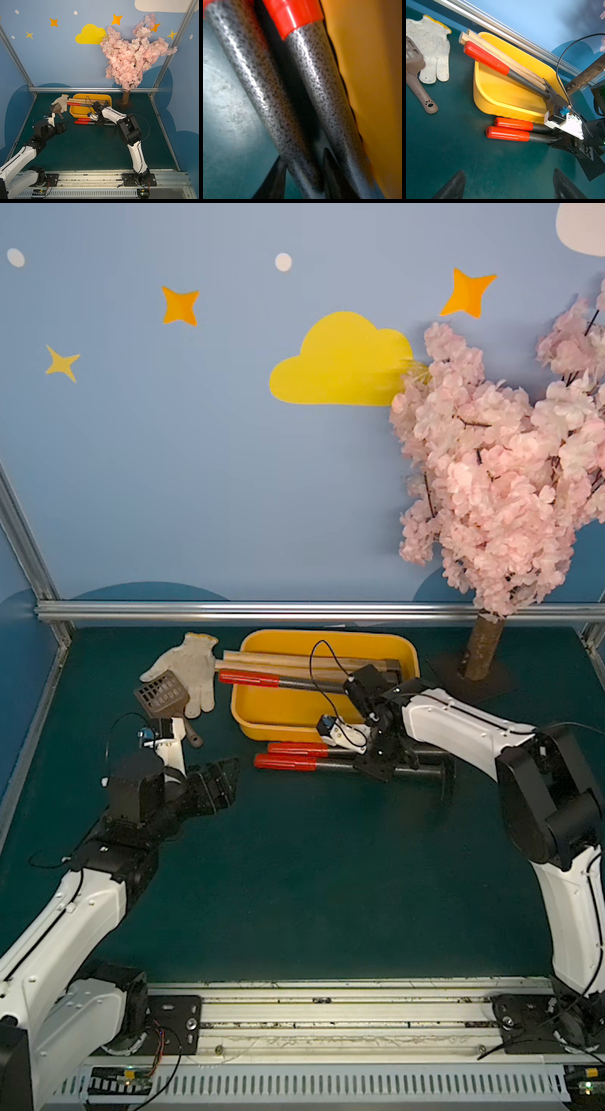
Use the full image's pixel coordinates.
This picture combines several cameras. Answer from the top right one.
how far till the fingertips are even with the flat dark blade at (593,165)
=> ~11.5 centimetres.
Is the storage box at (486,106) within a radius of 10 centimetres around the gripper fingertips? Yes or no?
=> No.
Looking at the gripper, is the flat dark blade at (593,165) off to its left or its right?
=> Right.
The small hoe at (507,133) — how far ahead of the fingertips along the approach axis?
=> ~14.1 centimetres.
